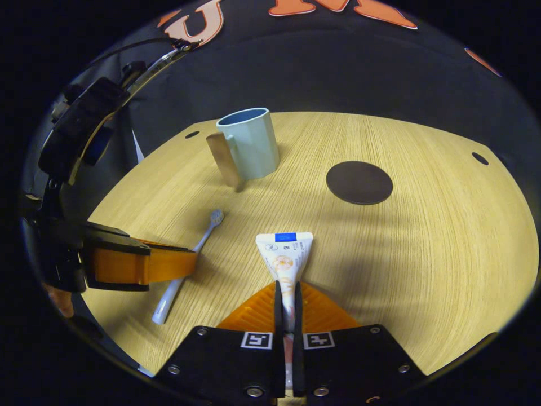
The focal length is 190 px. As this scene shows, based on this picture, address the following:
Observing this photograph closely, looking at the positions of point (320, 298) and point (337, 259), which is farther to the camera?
point (337, 259)

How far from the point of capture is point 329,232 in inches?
6.85

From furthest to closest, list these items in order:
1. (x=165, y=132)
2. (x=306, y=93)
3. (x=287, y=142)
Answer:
(x=165, y=132) > (x=306, y=93) > (x=287, y=142)

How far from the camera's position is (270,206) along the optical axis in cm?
21.8

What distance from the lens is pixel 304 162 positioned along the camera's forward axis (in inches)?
10.66

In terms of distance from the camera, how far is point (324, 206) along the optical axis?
0.200 meters

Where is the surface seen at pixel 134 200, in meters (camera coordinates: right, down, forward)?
(-0.308, -0.009, 0.320)

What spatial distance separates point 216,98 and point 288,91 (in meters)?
0.262

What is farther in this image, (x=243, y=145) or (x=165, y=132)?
(x=165, y=132)

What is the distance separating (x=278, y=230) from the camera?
0.189 m

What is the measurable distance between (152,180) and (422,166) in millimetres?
547

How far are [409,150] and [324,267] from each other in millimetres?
289

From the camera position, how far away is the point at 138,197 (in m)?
0.321

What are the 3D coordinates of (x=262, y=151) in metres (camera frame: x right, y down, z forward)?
(-0.011, -0.081, 0.240)

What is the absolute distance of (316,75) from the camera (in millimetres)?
338

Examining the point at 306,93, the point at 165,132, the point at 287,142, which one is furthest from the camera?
the point at 165,132

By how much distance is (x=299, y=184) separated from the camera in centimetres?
23.7

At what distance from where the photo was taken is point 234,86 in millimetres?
452

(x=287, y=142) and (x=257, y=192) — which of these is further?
(x=287, y=142)

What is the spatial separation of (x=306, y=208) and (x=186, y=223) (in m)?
0.161

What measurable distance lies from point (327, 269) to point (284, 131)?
33.8 centimetres

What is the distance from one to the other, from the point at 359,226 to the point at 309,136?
0.246 meters

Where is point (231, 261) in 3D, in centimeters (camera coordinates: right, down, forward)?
(-4.1, 6.8, 17.4)
